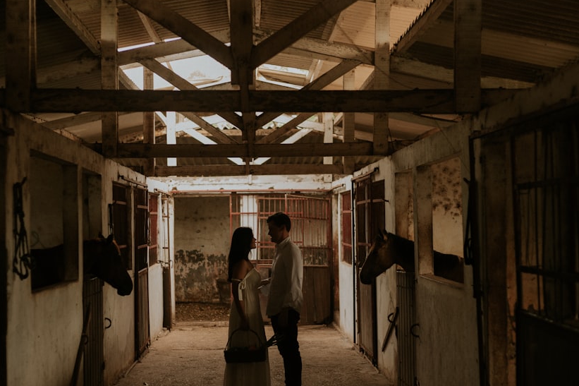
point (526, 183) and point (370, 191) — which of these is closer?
point (526, 183)

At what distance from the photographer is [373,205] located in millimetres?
6056

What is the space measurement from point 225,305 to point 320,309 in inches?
136

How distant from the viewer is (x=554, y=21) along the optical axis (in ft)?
16.0

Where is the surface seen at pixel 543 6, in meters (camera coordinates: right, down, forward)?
(2.08, -1.53, 4.67)

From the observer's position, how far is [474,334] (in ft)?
11.1

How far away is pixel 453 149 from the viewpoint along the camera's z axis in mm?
3738

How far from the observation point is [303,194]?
30.1 ft

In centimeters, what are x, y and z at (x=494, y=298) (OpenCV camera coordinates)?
(117, 60, 318)

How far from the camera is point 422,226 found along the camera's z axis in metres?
4.59

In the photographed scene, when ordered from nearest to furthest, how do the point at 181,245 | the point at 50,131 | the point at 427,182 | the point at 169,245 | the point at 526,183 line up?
the point at 526,183 < the point at 50,131 < the point at 427,182 < the point at 169,245 < the point at 181,245

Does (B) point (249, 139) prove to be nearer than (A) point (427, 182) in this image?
No

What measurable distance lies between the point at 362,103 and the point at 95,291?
2.89 meters

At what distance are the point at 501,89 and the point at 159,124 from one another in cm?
934

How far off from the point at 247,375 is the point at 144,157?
254 centimetres

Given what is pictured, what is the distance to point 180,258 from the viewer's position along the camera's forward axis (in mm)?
12318

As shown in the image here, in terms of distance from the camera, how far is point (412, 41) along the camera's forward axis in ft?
18.2

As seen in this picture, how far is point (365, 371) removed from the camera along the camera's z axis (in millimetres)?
5914

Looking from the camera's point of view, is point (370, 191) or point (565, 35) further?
point (370, 191)

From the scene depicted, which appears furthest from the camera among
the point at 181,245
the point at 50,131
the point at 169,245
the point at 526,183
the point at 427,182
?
the point at 181,245

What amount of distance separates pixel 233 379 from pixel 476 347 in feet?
6.81

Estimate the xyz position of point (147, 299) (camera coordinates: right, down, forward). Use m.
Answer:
(-1.85, 1.39, 7.09)

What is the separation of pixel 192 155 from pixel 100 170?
1.14 m
